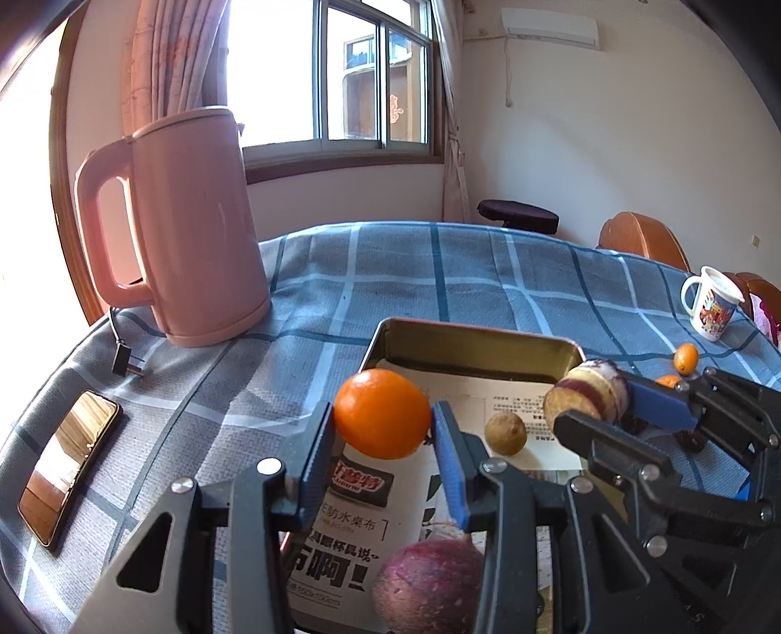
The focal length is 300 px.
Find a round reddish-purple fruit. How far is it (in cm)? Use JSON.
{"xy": [430, 581], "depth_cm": 7.4}
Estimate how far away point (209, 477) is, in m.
0.15
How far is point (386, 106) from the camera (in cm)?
140.4
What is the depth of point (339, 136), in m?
1.31
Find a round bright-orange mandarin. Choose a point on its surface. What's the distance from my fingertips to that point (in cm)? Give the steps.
Where the fingertips would meet: at (381, 411), depth ≈ 13.1 cm
Round bright-orange mandarin: at (381, 413), depth ≈ 10.5 cm
Ahead = object depth − fingertip depth = 10.5 − 13.1 = -2.6 cm
Right of the fingertips ≈ 0.0 cm
Down from the fingertips ≈ -0.6 cm
Total distance = √(ahead² + right² + down²) = √((-2.6)² + 0.0² + (-0.6)²) = 2.7 cm
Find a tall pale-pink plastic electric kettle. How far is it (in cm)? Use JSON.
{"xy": [195, 229], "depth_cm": 22.3}
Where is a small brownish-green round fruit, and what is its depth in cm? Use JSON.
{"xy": [505, 433], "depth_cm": 15.5}
